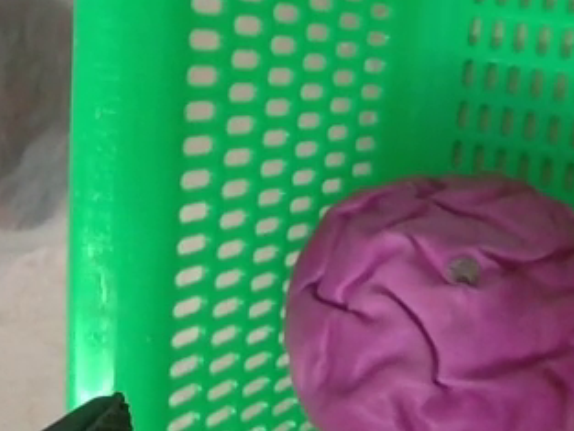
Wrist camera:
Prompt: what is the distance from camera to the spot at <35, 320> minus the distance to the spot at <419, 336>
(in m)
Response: That's about 0.173 meters.

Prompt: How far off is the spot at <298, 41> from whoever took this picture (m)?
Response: The spot at <298, 41> sits about 0.170 meters away.

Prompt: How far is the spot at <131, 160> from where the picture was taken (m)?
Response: Close to 0.147 meters.

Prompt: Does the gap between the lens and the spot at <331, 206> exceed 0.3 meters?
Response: Nope

